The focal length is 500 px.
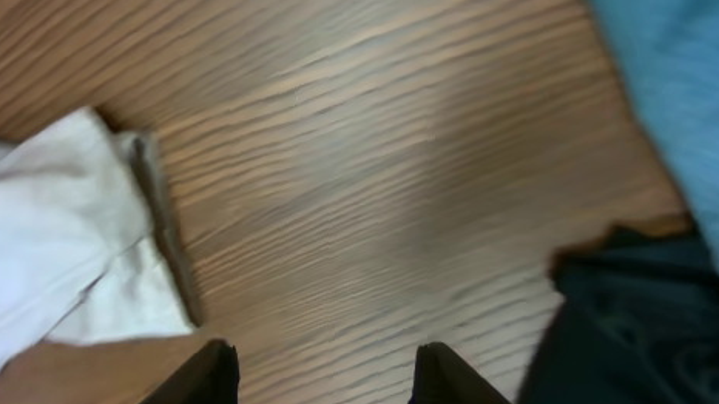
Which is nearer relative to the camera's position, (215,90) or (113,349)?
(215,90)

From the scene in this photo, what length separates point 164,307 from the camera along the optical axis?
0.313 m

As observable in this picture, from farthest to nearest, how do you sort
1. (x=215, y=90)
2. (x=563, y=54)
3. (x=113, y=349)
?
(x=113, y=349) → (x=215, y=90) → (x=563, y=54)

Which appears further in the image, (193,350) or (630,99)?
(193,350)

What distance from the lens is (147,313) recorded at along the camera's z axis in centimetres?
31.4

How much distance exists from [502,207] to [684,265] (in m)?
0.098

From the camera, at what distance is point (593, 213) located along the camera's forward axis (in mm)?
296

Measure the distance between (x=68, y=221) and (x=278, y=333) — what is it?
0.498 feet

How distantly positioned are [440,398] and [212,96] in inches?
10.39

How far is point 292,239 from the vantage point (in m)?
0.321

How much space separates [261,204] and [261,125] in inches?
1.98

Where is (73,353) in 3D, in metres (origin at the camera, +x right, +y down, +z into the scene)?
(-0.216, 0.115, 0.365)

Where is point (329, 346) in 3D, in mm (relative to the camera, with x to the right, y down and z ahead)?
(-21, 96, 338)

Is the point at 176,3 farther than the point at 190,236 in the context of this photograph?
No

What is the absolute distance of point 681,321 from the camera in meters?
0.285

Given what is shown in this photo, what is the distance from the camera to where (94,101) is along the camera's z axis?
311mm

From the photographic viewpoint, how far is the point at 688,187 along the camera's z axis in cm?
27.0

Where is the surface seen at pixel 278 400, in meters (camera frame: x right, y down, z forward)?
(-0.058, 0.140, 0.354)

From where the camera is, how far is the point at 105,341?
35.9cm

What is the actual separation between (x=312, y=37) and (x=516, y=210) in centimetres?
15.6

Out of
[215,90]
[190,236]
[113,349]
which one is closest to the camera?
[215,90]

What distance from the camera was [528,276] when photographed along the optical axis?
0.310 m

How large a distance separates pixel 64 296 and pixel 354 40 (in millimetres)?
251
